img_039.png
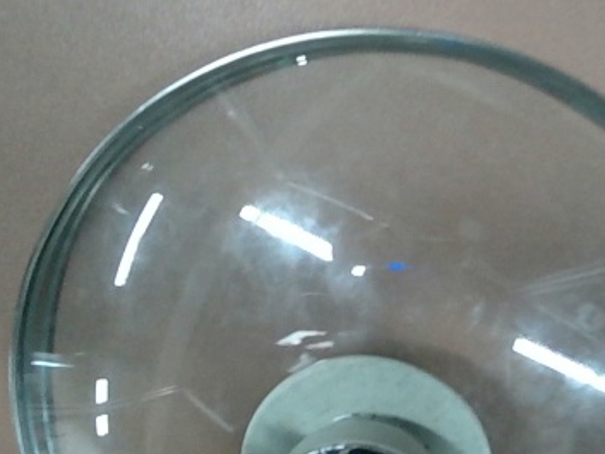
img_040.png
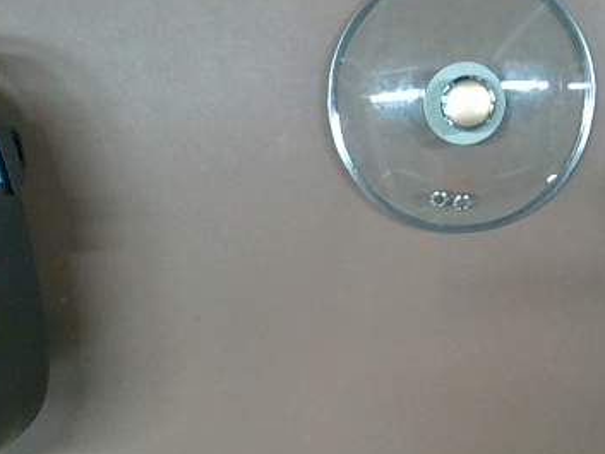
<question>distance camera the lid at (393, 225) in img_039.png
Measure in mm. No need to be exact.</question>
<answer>204 mm</answer>
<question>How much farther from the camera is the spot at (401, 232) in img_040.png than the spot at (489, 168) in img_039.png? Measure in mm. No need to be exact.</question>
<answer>432 mm</answer>
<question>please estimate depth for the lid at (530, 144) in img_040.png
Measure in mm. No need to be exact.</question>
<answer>596 mm</answer>
